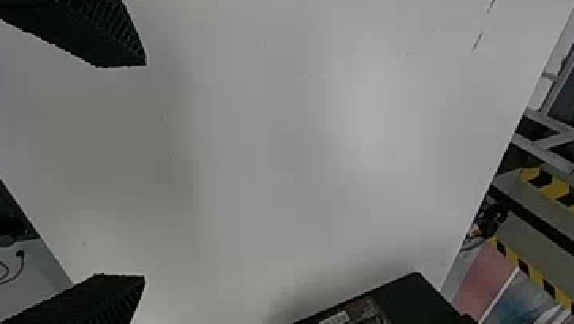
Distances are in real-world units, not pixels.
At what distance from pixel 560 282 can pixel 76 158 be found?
9.483ft

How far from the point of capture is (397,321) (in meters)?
0.546

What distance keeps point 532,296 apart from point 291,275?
5.154 m

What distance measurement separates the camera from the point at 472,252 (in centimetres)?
274.4

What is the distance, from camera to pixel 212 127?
0.969 feet

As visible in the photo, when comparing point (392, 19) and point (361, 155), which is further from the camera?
point (361, 155)

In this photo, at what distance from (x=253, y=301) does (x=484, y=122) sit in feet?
1.296

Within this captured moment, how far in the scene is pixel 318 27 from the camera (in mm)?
287

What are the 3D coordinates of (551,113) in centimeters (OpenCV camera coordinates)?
(151.9, -28.1, 201.9)

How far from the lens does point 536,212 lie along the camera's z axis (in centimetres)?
228.6

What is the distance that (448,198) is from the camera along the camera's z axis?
21.18 inches

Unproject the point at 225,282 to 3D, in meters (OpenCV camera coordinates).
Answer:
(-0.077, 0.150, 0.419)

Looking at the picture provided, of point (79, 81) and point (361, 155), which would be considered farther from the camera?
point (361, 155)

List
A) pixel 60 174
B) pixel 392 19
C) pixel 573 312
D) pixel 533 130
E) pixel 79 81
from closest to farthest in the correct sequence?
1. pixel 79 81
2. pixel 60 174
3. pixel 392 19
4. pixel 533 130
5. pixel 573 312

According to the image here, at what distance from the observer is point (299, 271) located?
0.475 meters

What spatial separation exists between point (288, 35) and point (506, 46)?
27.7cm

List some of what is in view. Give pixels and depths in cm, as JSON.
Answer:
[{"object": "toolbox", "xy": [429, 315], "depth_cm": 55.6}]

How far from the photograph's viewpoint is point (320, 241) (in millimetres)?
456
